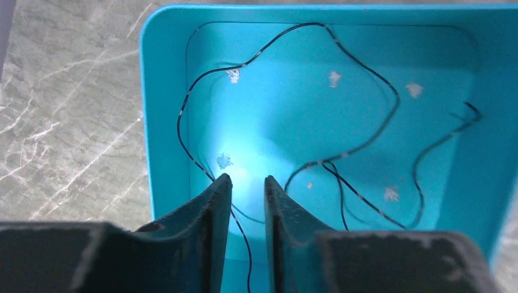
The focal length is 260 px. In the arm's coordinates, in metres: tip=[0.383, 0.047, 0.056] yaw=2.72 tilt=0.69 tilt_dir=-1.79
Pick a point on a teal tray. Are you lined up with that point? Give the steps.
Teal tray: pixel (272, 121)
Spot straight below the gripper: (260, 158)
Gap right in the image: about 0.009 m
Gap up in the image: about 0.027 m
Image right, in the arm's axes = (cos(yaw), sin(yaw)) = (cos(2.72), sin(2.72)) = (-0.912, 0.409)
Image up, in the arm's axes = (-sin(yaw), cos(yaw)) = (-0.409, -0.912)
Move = gap right * image right + gap up * image up = 0.009 * (-0.912, 0.409) + 0.027 * (-0.409, -0.912) = (-0.019, -0.021) m
Goal = tip + move = (0.383, 0.047) + (-0.019, -0.021) = (0.364, 0.026) m
Distance to move = sqrt((-0.019)^2 + (-0.021)^2) = 0.028 m
Lined up (within 0.02 m)? 0.028 >= 0.02, so no
